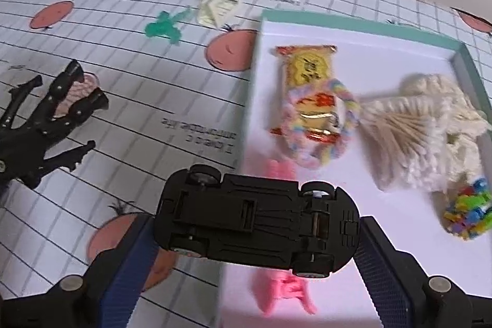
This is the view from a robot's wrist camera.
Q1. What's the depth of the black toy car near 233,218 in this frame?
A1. 10.8 centimeters.

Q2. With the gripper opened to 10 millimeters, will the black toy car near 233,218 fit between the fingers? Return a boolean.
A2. False

